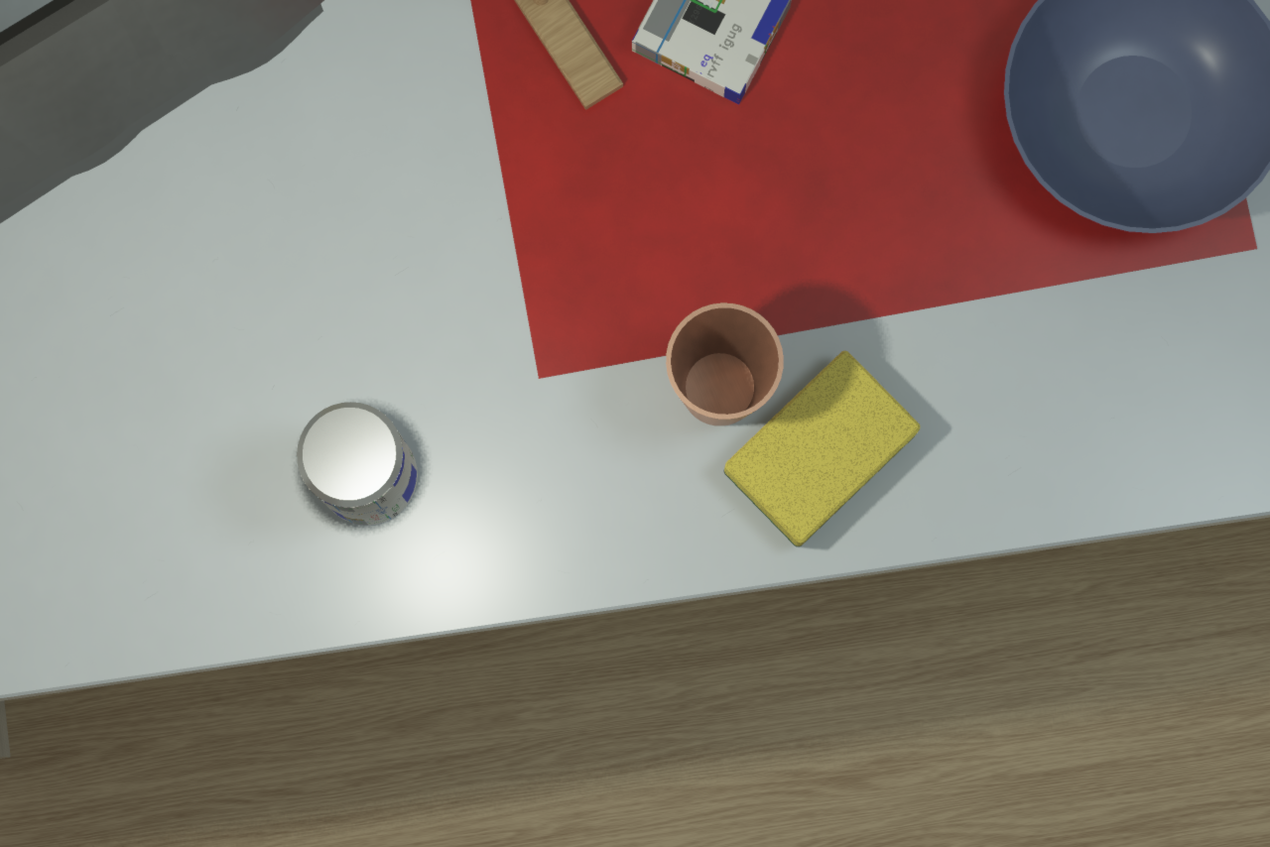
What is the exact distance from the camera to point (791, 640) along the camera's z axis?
2439mm

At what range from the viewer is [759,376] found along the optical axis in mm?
1819

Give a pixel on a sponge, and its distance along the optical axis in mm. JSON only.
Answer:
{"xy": [821, 448], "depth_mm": 1809}

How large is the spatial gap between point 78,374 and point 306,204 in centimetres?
18.9

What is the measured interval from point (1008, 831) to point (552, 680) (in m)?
0.42

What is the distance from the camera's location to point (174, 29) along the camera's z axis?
1492 mm

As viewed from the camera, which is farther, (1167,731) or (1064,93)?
(1167,731)

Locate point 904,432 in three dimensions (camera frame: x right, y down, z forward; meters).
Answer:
(0.176, 0.006, 1.811)

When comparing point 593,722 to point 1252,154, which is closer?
point 1252,154

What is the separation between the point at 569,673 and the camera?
2.44 metres

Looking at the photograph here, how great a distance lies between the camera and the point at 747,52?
72.95 inches

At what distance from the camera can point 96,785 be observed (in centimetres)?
242.3

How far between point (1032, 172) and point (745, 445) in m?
0.26

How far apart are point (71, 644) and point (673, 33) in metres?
0.57

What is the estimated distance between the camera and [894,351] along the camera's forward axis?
72.94 inches

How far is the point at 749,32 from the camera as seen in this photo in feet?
6.08

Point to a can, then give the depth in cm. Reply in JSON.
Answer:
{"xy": [357, 463], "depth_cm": 172.1}

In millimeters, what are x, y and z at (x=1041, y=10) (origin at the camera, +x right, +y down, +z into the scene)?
(268, -273, 1833)
